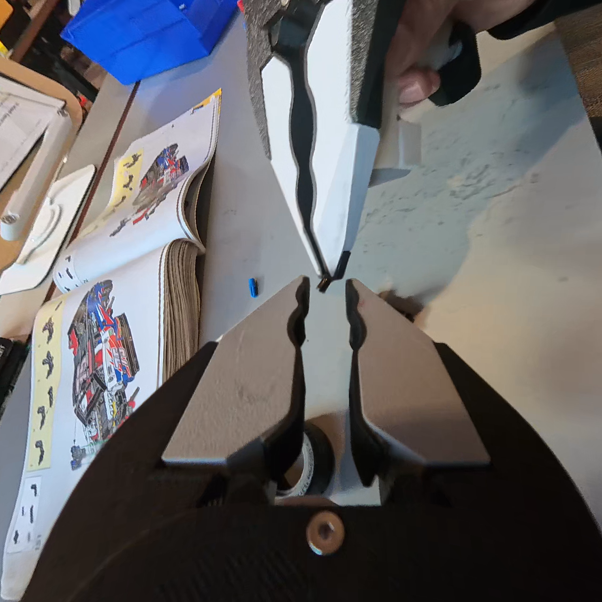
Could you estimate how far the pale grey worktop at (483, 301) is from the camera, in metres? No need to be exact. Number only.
0.16
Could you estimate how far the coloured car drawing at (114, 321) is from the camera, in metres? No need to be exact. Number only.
0.29
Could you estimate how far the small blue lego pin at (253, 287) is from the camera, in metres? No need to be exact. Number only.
0.26
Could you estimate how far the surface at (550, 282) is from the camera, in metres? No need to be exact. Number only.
0.15
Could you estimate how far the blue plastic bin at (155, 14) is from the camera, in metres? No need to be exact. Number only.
0.47
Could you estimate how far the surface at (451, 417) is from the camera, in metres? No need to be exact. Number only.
0.07
